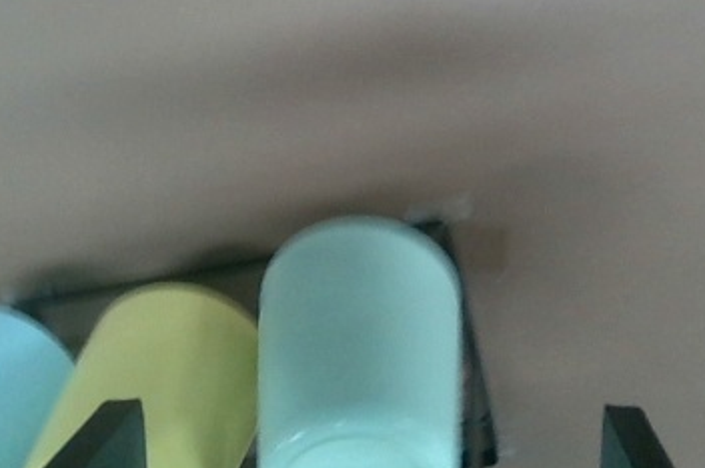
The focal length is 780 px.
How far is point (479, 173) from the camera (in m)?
0.365
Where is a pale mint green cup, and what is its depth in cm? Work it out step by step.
Pixel: (361, 297)
Edges: (259, 382), (459, 382)
Span in pixels = 459 - 259 = 200 px
Actual span ≈ 6.1 cm
Depth = focal length × actual span / span in pixels = 780 × 6.1 / 200 = 23.8 cm
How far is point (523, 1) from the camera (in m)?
0.346
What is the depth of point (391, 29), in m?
0.350
